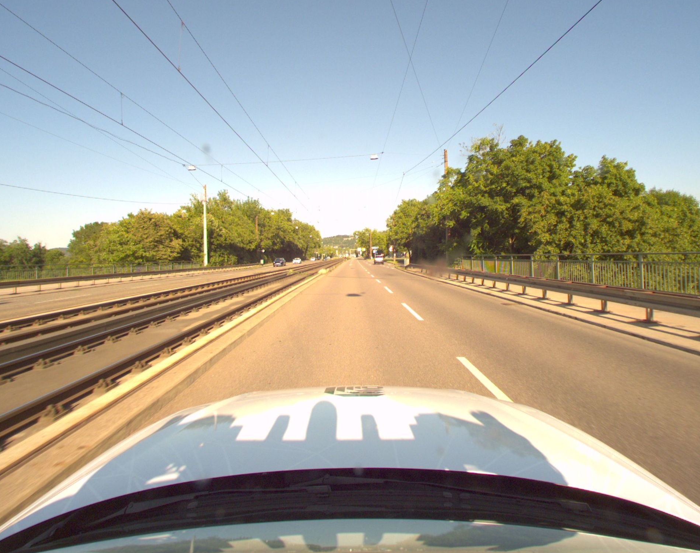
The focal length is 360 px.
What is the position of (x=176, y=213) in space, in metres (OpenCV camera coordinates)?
(-28.34, -10.24, 57.92)

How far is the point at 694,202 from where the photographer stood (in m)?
45.9

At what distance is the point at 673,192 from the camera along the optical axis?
4575 centimetres

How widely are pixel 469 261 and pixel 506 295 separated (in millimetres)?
16734

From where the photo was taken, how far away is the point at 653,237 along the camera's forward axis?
19.7m

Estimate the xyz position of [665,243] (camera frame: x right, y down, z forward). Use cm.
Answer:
(1693, -179, 1919)

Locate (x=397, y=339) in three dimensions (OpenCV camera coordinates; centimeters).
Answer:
(85, 109, 652)

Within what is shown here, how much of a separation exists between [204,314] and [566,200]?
2103cm

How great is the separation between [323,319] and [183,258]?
46497mm

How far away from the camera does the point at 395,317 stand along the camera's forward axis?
862cm

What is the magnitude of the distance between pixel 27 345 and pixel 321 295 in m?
8.64

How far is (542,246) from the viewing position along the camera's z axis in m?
22.2

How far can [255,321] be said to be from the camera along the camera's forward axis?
7.43 m

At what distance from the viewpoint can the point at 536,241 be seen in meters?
22.6

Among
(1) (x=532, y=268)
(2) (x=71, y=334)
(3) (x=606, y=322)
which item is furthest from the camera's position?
(1) (x=532, y=268)

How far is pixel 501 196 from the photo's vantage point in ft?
85.2

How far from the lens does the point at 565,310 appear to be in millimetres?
9117

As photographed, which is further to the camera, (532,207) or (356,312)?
(532,207)

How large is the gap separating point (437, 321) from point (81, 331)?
717 centimetres

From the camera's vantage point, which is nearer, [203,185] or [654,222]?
[654,222]

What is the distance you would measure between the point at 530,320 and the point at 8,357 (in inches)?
379

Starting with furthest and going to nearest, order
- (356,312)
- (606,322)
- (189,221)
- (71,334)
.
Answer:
(189,221) → (356,312) → (606,322) → (71,334)

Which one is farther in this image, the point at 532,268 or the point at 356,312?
the point at 532,268
